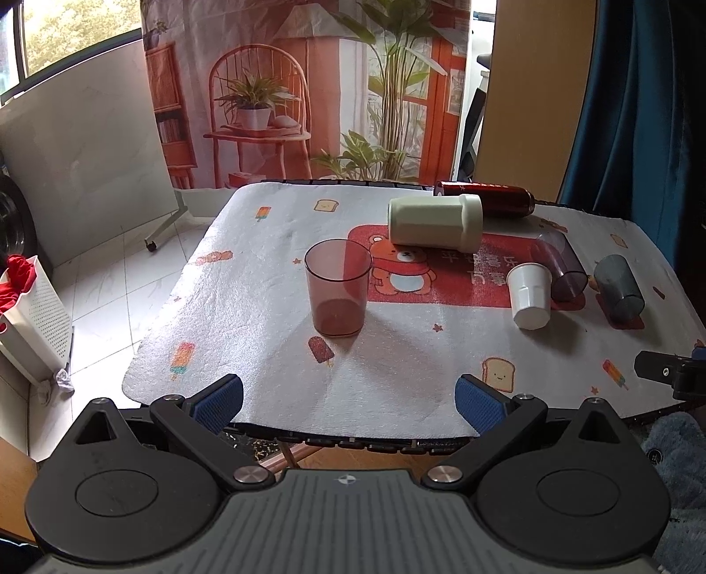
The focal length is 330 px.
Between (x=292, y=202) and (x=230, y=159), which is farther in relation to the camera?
(x=230, y=159)

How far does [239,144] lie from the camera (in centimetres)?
109.4

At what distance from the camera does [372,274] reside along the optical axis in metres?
0.44

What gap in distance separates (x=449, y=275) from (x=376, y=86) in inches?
28.68

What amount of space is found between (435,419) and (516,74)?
2.893ft

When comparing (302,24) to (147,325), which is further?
(147,325)

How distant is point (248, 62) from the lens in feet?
2.80

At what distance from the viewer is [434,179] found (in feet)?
3.29

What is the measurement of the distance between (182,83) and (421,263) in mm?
1164

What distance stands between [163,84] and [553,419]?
1468 mm

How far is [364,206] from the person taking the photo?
0.57 m

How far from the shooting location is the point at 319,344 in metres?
0.36

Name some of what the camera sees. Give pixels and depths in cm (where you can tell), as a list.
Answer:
- grey-blue cup [618, 288]: 36.3 cm
- white basket [33, 318]
- purple cup [561, 267]: 38.3 cm
- large cream tumbler [435, 223]: 43.7 cm
- clear pink cup [339, 288]
- table cloth [397, 375]: 33.4 cm

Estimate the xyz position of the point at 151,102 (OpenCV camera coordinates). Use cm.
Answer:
(-91.5, -91.5, 111.7)

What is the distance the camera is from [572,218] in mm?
585

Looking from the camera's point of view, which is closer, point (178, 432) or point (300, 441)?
point (178, 432)

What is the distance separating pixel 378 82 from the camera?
0.83 meters

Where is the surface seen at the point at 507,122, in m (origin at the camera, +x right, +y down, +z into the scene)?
(0.447, -0.503, 0.760)
